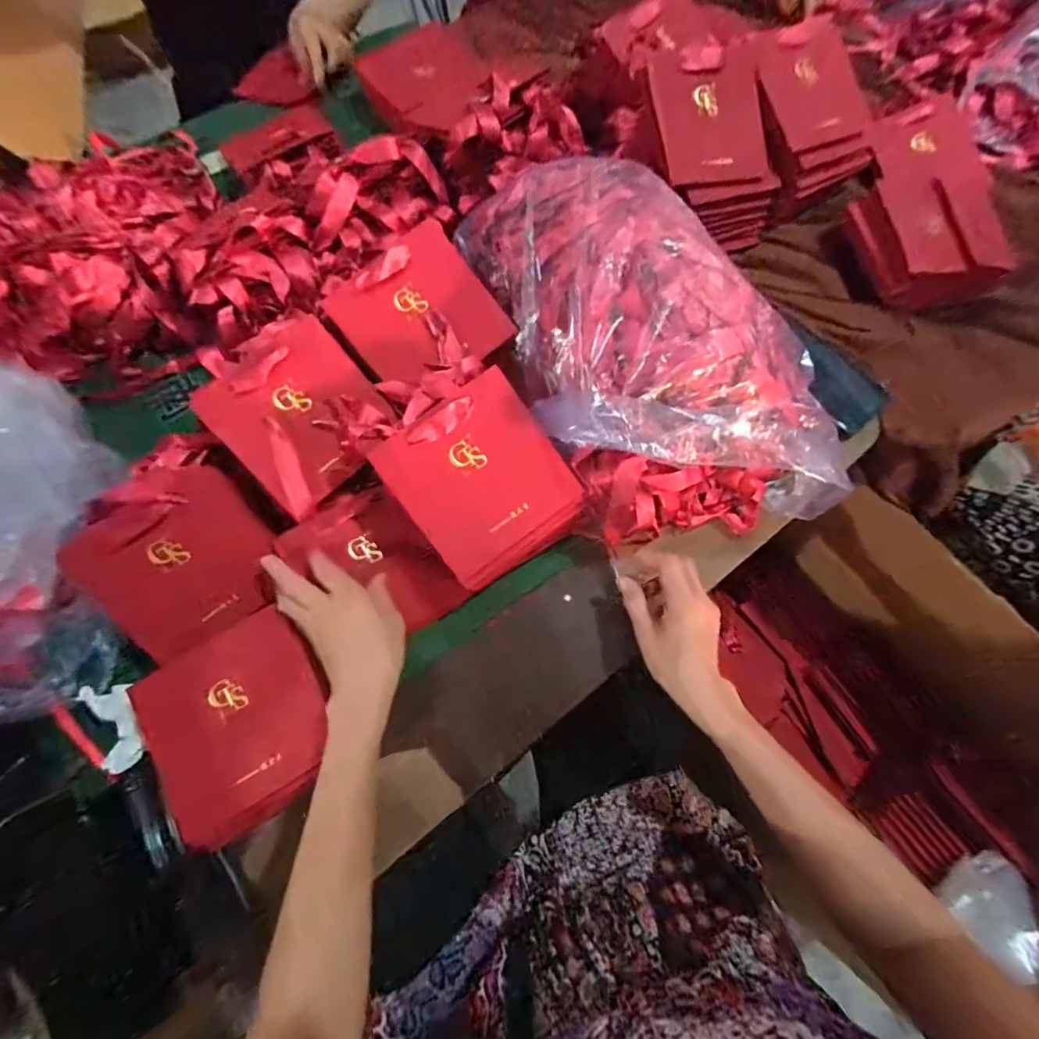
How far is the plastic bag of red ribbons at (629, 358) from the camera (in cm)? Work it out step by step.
Edges: (517, 176), (812, 518)
True size ≈ 45.4 cm
Size in the image = sqrt((812 - 517)^2 + (518 - 176)^2) = 452 px
Focal length ≈ 500 px
Depth = focal length * true size / size in the image = 500 * 45.4 / 452 = 50.2 cm
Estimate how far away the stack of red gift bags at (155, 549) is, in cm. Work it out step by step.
Edges: (90, 600), (248, 497)
True size ≈ 17.2 cm
Size in the image = sqrt((248 - 90)^2 + (600 - 497)^2) = 189 px
Depth = focal length * true size / size in the image = 500 * 17.2 / 189 = 45.5 cm
